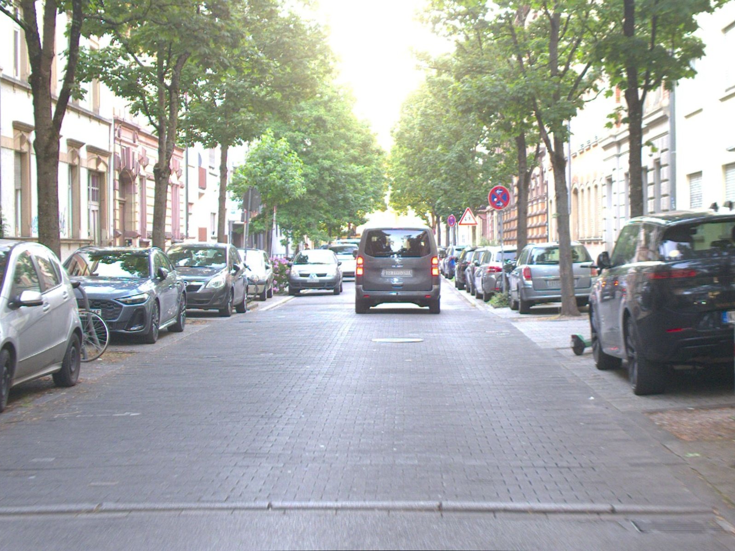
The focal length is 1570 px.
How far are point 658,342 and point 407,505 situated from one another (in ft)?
18.7

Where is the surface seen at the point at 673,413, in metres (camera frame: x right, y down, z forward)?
(2.77, 1.24, 14.26)

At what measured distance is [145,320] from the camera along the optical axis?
23.4m

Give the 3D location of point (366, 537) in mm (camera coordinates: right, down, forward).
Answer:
(-3, 1422, 8583)

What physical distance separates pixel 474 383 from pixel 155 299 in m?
7.53

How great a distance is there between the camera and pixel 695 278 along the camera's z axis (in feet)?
47.9

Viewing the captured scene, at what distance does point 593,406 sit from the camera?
1526cm

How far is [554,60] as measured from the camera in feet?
104

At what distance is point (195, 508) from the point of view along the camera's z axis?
9.54m

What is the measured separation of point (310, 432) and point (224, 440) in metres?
0.77

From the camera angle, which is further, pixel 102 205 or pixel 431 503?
pixel 102 205

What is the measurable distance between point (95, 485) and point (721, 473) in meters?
4.26

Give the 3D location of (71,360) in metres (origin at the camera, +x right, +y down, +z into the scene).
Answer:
(-3.12, 0.89, 16.62)

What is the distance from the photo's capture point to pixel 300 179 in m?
50.3

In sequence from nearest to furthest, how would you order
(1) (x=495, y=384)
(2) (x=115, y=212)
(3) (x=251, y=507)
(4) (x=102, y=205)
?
(3) (x=251, y=507)
(1) (x=495, y=384)
(4) (x=102, y=205)
(2) (x=115, y=212)

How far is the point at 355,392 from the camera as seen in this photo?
1655 cm

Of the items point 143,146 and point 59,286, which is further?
point 143,146

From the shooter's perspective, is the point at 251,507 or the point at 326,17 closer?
the point at 251,507

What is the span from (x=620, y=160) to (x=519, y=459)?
3961 centimetres

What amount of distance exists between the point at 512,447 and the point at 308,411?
2.93 metres

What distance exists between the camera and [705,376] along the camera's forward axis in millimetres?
15315

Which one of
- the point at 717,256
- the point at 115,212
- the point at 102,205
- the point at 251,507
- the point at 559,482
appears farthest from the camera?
the point at 115,212

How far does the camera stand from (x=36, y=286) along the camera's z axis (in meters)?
15.7
